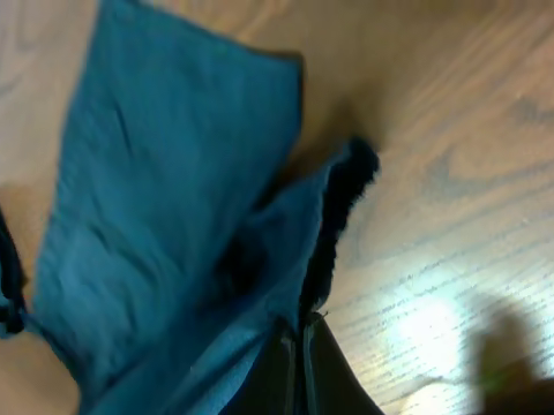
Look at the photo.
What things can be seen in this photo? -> A blue cloth item, a wooden surface, dark gripper fingers at the bottom edge, and a dark object at the left edge.
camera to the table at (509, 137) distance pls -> about 25.6 cm
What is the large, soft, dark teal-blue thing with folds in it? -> It is a piece of fabric, possibly a garment.
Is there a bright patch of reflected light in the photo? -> Yes, on the right side.
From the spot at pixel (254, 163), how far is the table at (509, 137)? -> about 21.4 cm
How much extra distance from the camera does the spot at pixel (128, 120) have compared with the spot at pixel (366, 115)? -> about 12.8 cm
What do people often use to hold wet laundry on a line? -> Clothespins.
